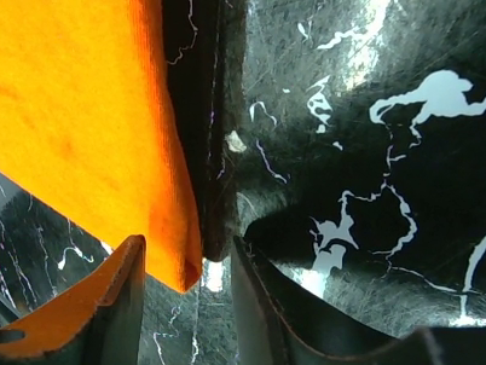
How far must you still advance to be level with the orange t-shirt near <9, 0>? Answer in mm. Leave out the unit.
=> 76
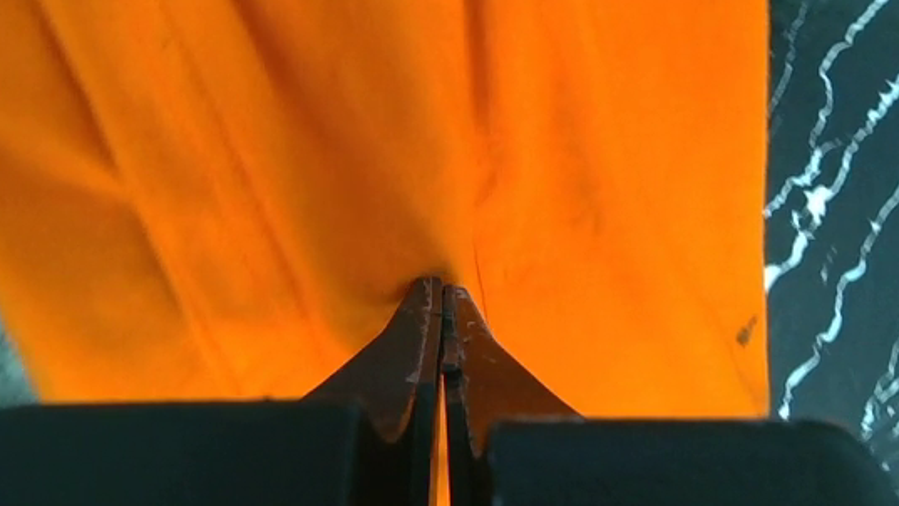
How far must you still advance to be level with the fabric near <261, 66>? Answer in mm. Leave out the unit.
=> 27
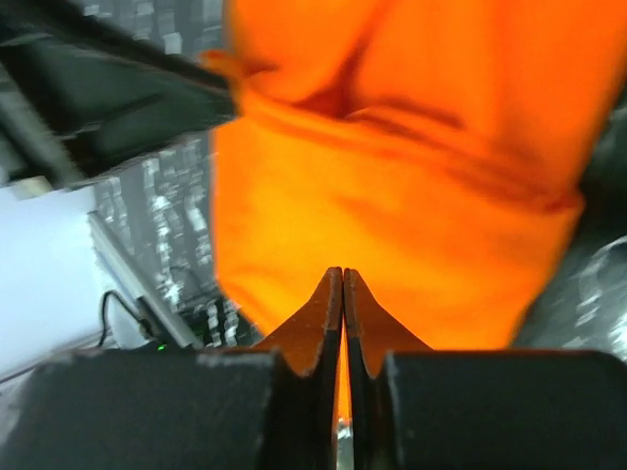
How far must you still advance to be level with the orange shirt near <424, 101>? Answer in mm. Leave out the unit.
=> 66
